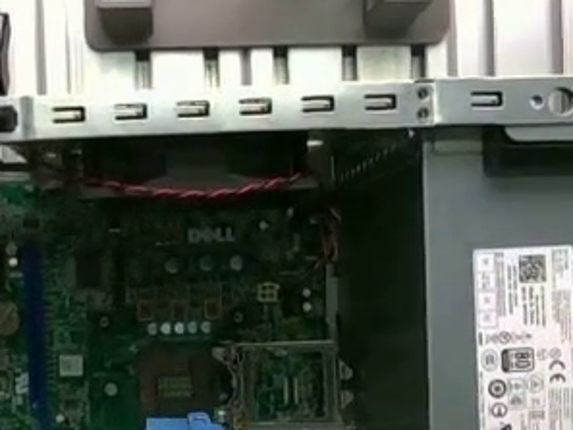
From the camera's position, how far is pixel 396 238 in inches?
13.10

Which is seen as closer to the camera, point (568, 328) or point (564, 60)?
point (568, 328)

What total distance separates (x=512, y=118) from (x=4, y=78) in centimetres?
19.6

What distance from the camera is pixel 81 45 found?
44.2 cm

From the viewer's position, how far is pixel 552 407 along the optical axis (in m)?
0.300

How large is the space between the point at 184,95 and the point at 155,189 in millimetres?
35

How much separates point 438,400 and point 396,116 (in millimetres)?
106

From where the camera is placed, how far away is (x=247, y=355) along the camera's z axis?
41.9 cm

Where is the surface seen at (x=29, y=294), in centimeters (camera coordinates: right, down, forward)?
(-14.1, 4.3, 40.3)

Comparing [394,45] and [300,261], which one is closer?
[300,261]

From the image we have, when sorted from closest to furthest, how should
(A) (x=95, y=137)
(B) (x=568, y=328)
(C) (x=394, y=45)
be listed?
(A) (x=95, y=137) → (B) (x=568, y=328) → (C) (x=394, y=45)

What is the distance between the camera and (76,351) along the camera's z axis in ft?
1.341

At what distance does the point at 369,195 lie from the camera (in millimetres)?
374

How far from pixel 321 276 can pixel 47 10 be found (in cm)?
22.0

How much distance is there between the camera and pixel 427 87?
28.6 cm

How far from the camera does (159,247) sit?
1.379 ft

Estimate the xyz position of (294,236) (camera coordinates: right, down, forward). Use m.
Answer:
(0.003, 0.012, 0.431)

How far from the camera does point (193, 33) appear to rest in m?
0.446

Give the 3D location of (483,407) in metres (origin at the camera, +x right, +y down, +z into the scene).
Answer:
(0.073, 0.073, 0.296)

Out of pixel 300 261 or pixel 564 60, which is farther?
pixel 564 60

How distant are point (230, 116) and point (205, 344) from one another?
0.182 meters

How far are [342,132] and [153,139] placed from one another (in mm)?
68

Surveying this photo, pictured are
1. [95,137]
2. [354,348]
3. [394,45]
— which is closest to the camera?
[95,137]
